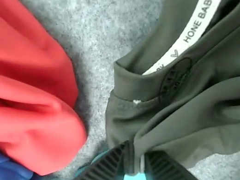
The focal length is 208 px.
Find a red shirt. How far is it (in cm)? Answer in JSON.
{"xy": [32, 106], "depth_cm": 11.6}
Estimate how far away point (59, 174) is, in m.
0.20
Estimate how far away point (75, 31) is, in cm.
15.1
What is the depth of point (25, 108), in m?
0.12
